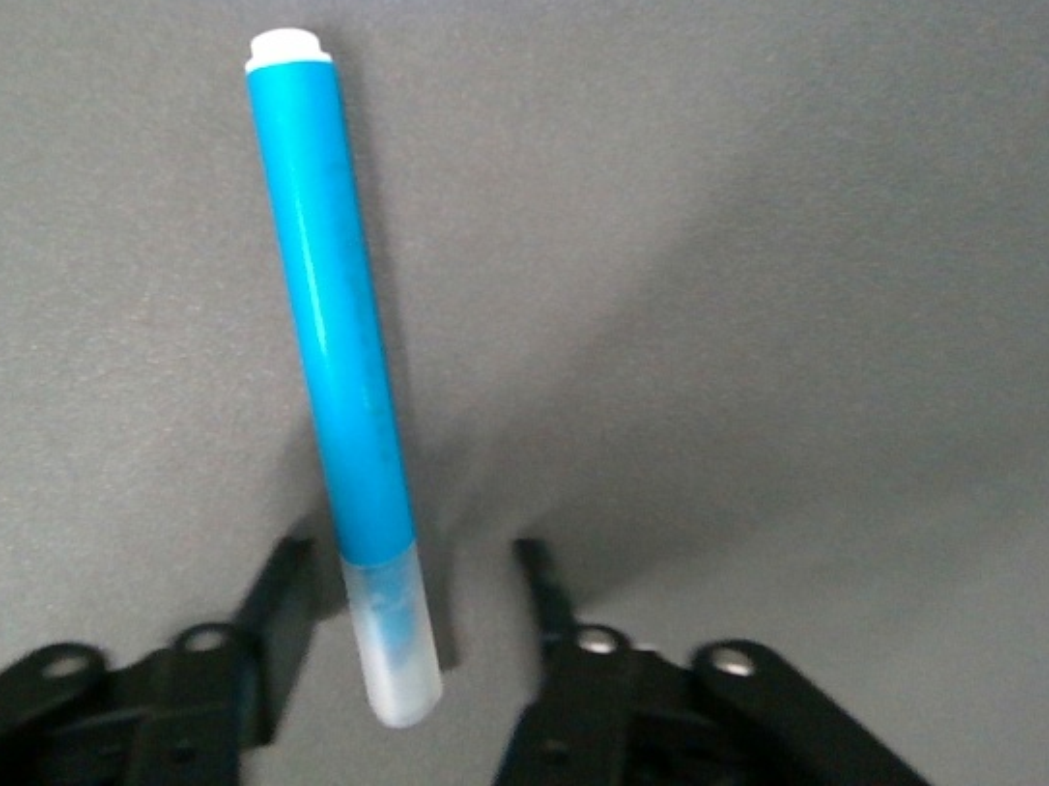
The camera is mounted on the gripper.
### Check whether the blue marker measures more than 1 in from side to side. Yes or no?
No.

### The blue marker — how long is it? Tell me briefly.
Estimated 5.3 in.

